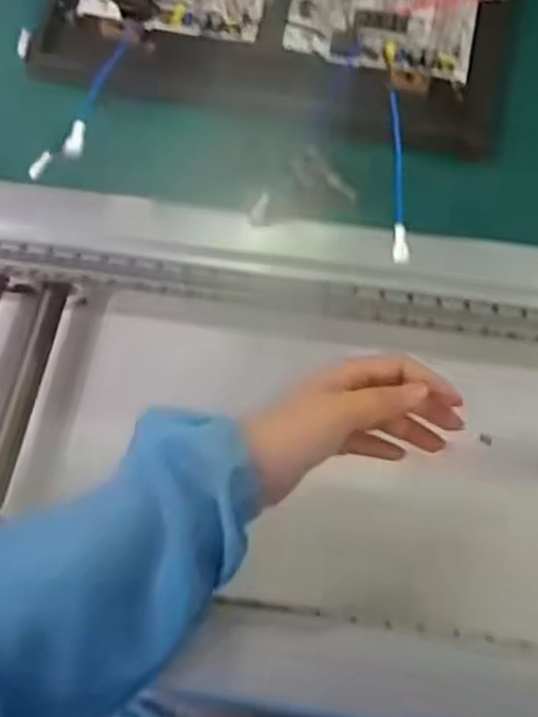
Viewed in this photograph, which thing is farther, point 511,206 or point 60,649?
point 511,206

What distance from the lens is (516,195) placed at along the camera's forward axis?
97.6 cm

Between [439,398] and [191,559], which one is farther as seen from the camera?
[439,398]

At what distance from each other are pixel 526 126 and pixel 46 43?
0.590 m

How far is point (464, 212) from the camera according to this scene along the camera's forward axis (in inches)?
39.90

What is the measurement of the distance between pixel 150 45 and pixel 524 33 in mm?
508

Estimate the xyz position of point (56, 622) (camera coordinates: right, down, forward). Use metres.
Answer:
(-0.100, 0.123, 0.409)

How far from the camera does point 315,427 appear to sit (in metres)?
0.454

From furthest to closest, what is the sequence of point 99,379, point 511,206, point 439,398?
point 511,206 → point 99,379 → point 439,398

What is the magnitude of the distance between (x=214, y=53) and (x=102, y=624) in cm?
39.8

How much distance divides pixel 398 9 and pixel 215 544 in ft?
1.291

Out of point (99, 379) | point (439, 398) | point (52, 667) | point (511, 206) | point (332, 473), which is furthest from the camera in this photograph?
point (511, 206)

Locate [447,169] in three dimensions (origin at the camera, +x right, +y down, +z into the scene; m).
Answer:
(0.223, -0.236, 1.001)

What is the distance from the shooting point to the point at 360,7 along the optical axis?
1.869 ft

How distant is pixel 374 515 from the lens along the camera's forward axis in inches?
22.56

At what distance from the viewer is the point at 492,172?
980 mm

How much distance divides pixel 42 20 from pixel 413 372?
1.222 feet

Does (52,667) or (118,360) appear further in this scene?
(118,360)

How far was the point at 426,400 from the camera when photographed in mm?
479

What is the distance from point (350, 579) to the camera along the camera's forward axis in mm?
578

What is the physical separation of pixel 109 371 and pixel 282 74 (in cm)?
26.9

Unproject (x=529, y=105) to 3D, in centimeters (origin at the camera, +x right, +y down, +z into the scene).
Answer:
(30.6, -29.6, 93.1)

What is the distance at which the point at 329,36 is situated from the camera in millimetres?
580
